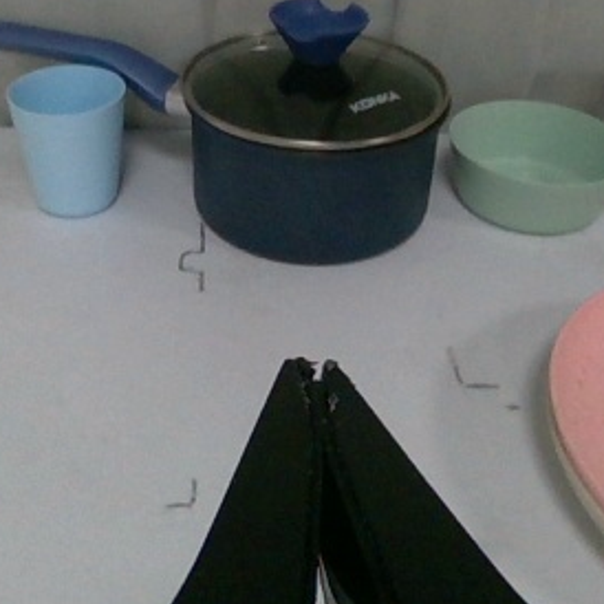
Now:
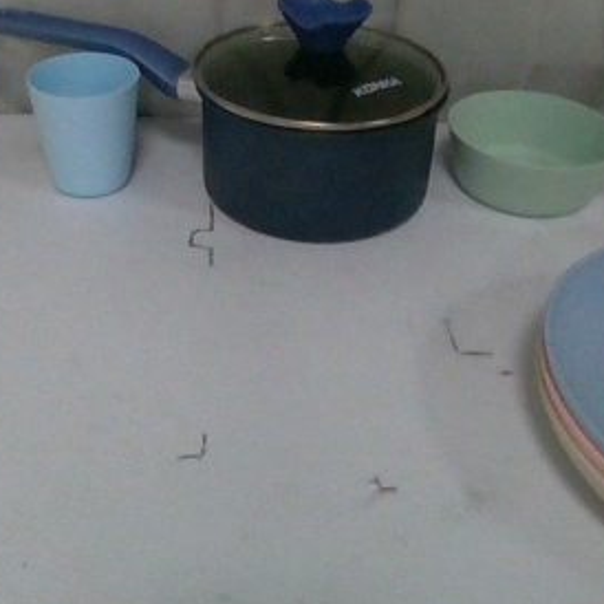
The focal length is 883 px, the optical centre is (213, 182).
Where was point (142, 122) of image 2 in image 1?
[129, 136]
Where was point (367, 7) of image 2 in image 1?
[363, 17]
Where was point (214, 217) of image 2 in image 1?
[206, 237]
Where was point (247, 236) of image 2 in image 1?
[240, 259]
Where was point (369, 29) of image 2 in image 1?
[366, 38]
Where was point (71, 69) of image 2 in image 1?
[54, 84]
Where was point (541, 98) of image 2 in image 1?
[545, 108]
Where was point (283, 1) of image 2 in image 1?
[275, 11]
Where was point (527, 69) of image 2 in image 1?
[531, 78]
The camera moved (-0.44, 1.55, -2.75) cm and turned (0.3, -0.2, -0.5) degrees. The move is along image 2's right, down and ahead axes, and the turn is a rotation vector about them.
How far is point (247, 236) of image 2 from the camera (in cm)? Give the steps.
Same point in image 1: (240, 259)
Lens distortion: small
With the camera's turn undone = (240, 259) rotated by (-0.3, 0.2, 0.5) degrees = (242, 264)
Disparity in y = 264 - 236 = 28 px
Pixels from centre = 264 - 182 = 82 px
Depth = (focal length * move down - pixels from centre * move ahead) / disparity = (883 * 1.55 - 82 * (-2.75)) / 28 = (1368.65 - (-225.5)) / 28 = 1594.15 / 28 = 56.9 cm
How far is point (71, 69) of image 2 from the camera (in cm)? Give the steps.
Same point in image 1: (54, 84)
Lens distortion: small
With the camera's turn undone = (54, 84) rotated by (-0.3, 0.2, 0.5) degrees = (58, 87)
Disparity in y = 87 - 69 = 18 px
Pixels from centre = 87 - 182 = -95 px
Depth = (focal length * move down - pixels from centre * move ahead) / disparity = (883 * 1.55 - (-95) * (-2.75)) / 18 = (1368.65 - 261.25) / 18 = 1107.4 / 18 = 61.5 cm
